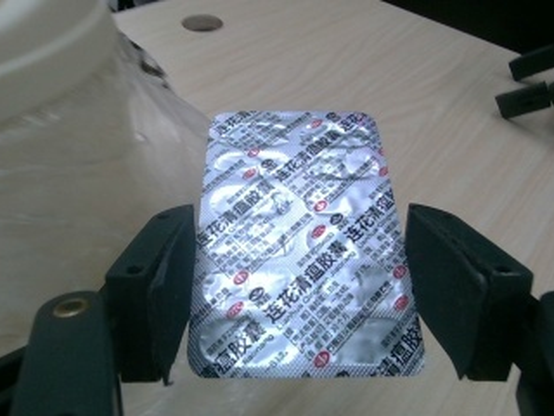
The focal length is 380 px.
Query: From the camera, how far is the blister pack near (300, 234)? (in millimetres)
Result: About 99 millimeters
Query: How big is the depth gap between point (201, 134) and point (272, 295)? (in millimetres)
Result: About 125 millimeters
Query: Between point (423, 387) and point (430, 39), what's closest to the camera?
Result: Point (423, 387)
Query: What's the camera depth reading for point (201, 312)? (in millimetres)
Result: About 89 millimeters
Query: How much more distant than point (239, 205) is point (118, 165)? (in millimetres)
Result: About 53 millimeters
